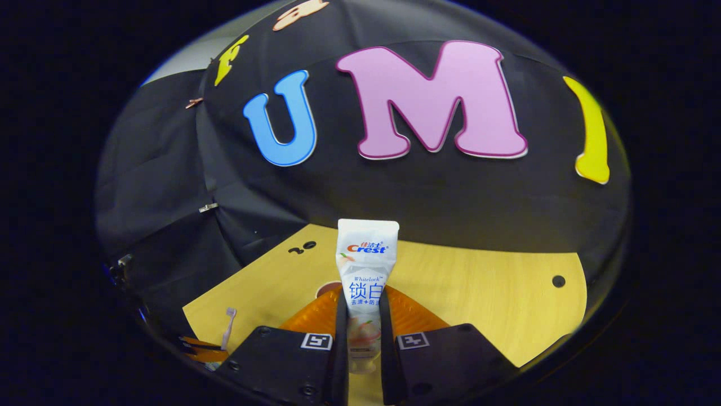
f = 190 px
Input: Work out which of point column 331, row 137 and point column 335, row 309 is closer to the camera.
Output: Point column 335, row 309.
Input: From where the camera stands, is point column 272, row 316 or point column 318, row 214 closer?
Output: Point column 272, row 316.
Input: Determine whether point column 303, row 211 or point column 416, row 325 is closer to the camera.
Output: Point column 416, row 325.
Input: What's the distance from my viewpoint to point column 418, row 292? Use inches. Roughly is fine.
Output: About 15 inches.
